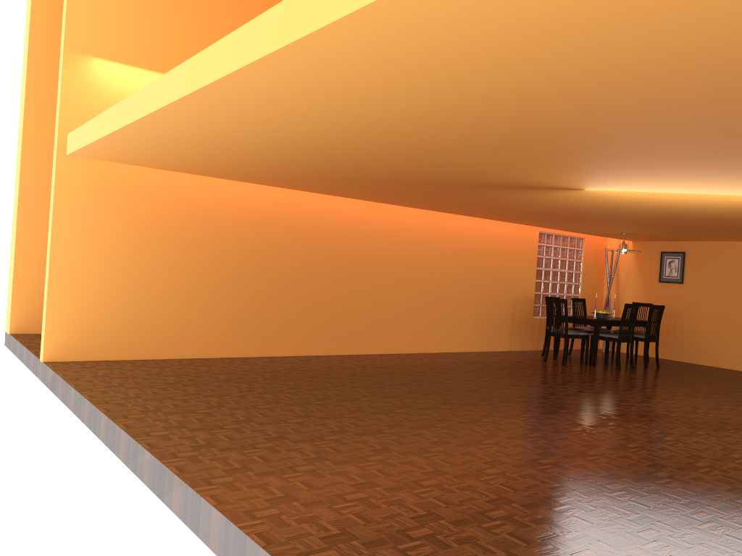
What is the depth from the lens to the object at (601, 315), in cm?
834.7
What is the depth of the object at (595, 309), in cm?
812.5
